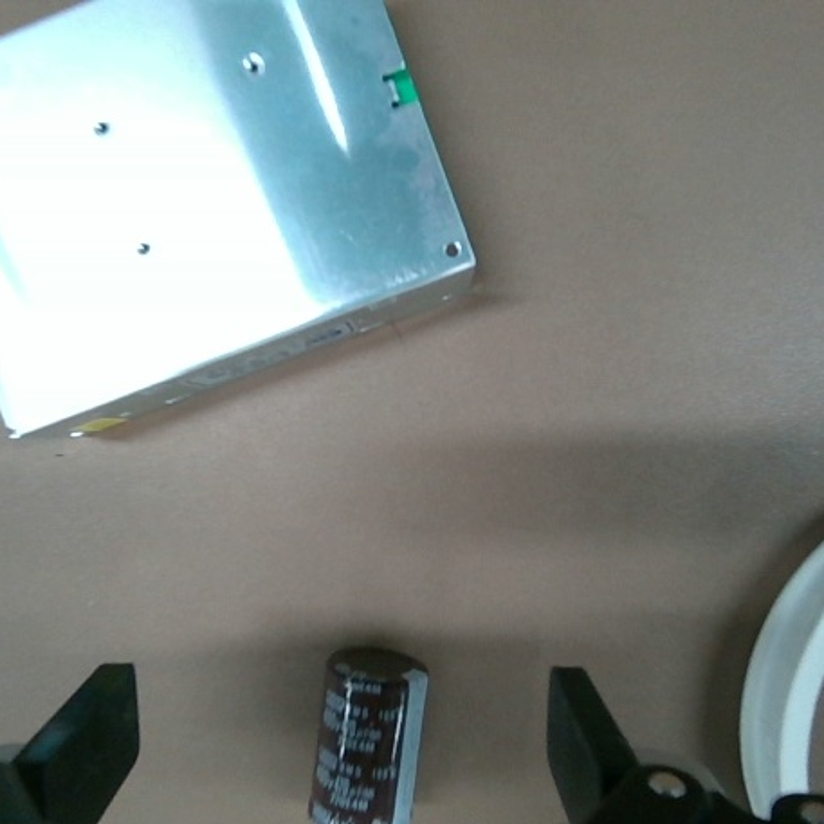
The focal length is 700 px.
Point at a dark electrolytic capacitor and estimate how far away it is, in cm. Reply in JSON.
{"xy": [368, 749], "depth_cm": 19.2}
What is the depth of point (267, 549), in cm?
21.9
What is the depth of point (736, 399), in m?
0.210
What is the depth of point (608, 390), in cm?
21.2
